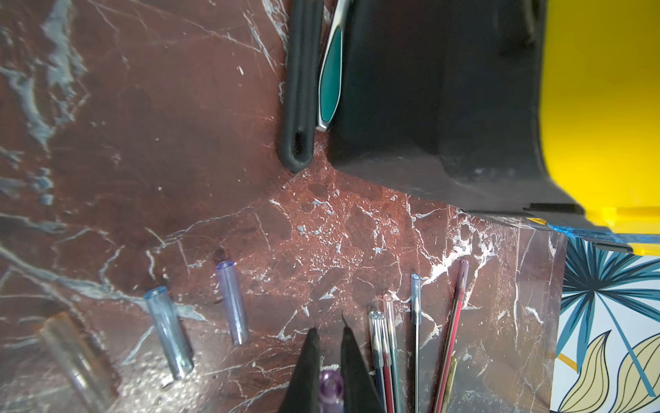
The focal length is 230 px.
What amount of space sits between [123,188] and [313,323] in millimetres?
144

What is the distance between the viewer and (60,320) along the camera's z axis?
102mm

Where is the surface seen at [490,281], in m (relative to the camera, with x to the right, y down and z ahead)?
(0.241, 0.106, 0.346)

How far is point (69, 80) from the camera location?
104mm

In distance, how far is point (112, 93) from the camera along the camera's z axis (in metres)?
0.112

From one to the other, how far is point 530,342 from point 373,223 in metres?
0.495

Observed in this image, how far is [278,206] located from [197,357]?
9.5 centimetres

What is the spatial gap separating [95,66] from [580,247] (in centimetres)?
93.2

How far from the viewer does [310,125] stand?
155mm

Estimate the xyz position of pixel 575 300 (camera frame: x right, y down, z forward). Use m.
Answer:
(0.630, 0.226, 0.590)

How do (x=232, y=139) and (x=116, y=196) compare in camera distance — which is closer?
(x=116, y=196)

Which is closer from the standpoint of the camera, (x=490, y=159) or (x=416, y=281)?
(x=490, y=159)

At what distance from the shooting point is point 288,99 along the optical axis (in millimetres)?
150

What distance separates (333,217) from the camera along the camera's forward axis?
0.186 m

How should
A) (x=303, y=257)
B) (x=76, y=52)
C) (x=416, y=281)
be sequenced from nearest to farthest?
(x=76, y=52)
(x=303, y=257)
(x=416, y=281)

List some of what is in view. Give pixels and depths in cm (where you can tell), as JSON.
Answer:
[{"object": "purple cap", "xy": [330, 386]}, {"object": "capped pencils", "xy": [384, 339], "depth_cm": 21.0}]

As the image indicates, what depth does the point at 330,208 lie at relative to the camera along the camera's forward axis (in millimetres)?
184

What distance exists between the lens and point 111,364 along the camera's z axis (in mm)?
114
